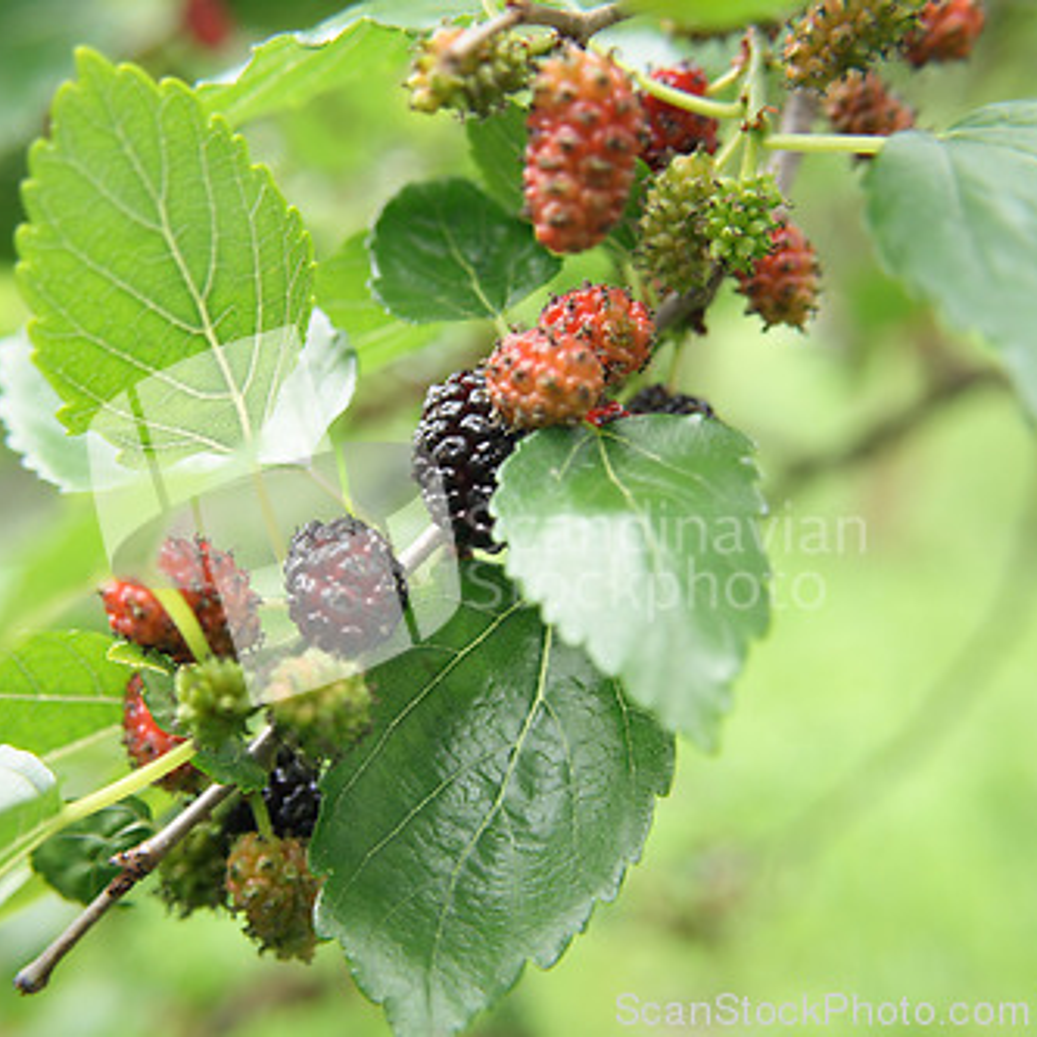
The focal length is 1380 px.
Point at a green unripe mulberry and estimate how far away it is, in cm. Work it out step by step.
Pixel: (680, 225)
Opposite edges: (674, 291), (686, 157)
Size in pixels = √((686 - 674)² + (291 - 157)²) = 135 px
Actual size ≈ 2.0 cm
Depth = focal length × actual size / size in pixels = 1380 × 2.0 / 135 = 20.4 cm
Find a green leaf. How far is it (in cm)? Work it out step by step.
Pixel: (160, 269)
Opposite edges: (94, 54), (203, 453)
Size in pixels = √((203 - 94)² + (453 - 54)²) = 414 px
Actual size ≈ 5.5 cm
Depth = focal length × actual size / size in pixels = 1380 × 5.5 / 414 = 18.3 cm
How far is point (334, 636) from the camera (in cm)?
19.6
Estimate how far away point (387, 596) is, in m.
0.199
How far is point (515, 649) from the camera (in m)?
0.210
